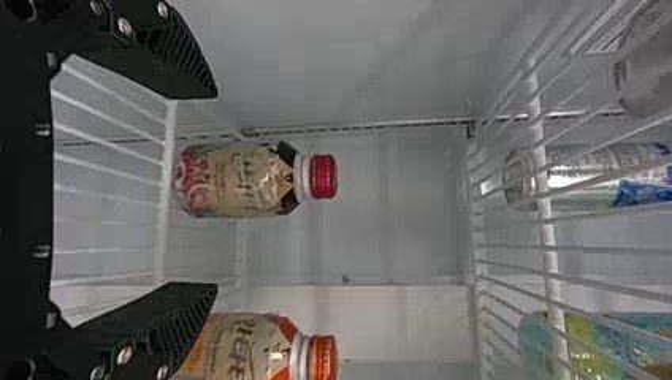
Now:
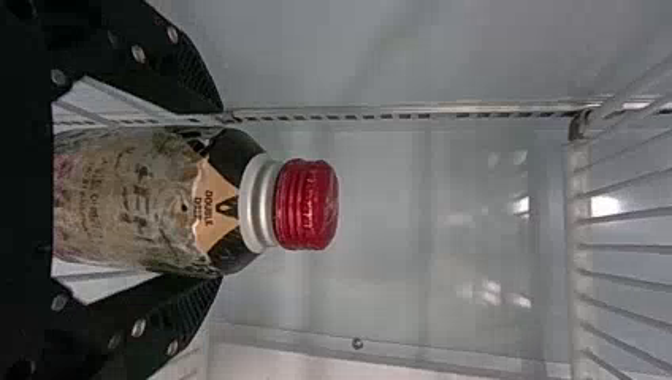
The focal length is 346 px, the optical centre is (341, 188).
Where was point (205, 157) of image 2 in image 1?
[276, 155]
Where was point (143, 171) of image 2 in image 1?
[247, 163]
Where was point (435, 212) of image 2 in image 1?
[390, 189]
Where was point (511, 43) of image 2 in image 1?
[421, 89]
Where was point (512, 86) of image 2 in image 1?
[428, 108]
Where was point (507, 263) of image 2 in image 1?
[437, 217]
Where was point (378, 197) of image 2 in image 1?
[353, 181]
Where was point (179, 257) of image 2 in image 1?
[266, 203]
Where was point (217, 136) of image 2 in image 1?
[278, 145]
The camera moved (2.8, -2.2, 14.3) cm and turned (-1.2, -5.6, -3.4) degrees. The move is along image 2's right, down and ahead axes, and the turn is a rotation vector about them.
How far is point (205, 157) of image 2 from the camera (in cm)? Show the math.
In image 1: (276, 155)
Lens distortion: small
With the camera's turn undone = (276, 155) rotated by (1.2, 5.6, 3.4) degrees = (313, 145)
Shift in x = 313 − 205 = 108 px
Pixels from centre = 313 − 341 = -28 px
Depth = (focal length × move right − pixels from centre × move ahead) / shift = (346 × 2.8 − (-28) × 14.3) / 108 = (968.8 − (-400.4)) / 108 = 1369.2 / 108 = 12.7 cm
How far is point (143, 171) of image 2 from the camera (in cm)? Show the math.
In image 1: (247, 163)
Lens distortion: small
With the camera's turn undone = (247, 163) rotated by (1.2, 5.6, 3.4) degrees = (284, 152)
Shift in x = 284 − 143 = 141 px
Pixels from centre = 284 − 341 = -57 px
Depth = (focal length × move right − pixels from centre × move ahead) / shift = (346 × 2.8 − (-57) × 14.3) / 141 = (968.8 − (-815.1)) / 141 = 1783.9 / 141 = 12.7 cm
